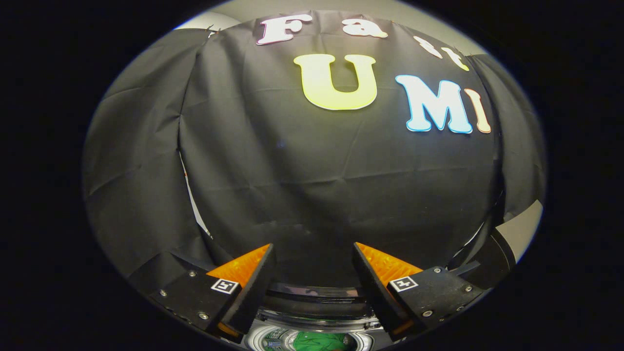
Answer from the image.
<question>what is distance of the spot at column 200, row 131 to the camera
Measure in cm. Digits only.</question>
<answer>42.4</answer>
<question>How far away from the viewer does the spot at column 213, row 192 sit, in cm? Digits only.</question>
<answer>48.5</answer>
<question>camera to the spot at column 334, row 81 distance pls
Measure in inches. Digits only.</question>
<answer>18.9</answer>
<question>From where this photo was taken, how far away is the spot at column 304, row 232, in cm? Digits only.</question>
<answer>59.8</answer>
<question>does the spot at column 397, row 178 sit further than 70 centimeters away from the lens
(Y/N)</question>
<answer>N.</answer>
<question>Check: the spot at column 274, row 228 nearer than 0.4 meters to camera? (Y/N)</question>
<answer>N.</answer>
